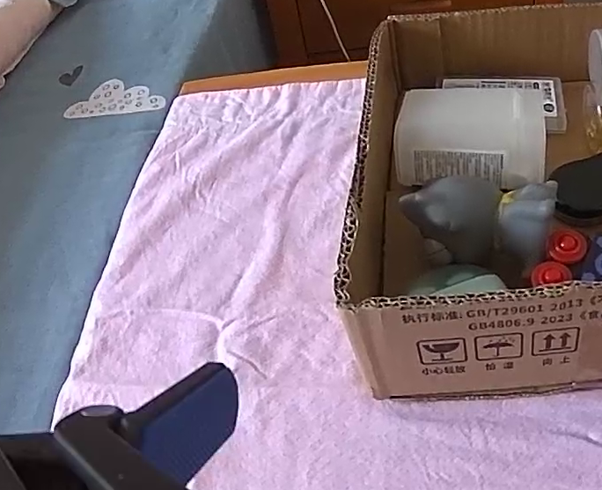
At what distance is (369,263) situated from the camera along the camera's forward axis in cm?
30.6

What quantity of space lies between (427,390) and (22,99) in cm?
67.0

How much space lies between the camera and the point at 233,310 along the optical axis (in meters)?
0.365

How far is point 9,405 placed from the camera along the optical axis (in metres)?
0.459

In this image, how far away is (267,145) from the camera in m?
0.461

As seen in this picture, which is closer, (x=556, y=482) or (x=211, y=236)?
(x=556, y=482)

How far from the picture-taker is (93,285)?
0.528 m

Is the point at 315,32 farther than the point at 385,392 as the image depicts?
Yes

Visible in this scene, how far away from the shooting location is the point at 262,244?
397mm

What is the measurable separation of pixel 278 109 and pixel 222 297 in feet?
0.566

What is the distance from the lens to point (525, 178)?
329 millimetres

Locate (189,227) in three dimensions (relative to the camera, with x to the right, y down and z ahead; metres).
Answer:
(-0.072, -0.011, 0.422)

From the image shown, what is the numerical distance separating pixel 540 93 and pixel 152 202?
0.263 metres

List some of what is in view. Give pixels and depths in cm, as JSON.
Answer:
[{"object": "wrinkled pink cloth", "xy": [240, 240], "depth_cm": 40.5}]

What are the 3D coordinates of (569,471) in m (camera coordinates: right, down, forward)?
(0.114, 0.102, 0.261)

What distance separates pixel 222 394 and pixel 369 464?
174mm

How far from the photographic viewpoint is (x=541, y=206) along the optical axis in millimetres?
285

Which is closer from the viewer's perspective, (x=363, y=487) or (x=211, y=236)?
(x=363, y=487)
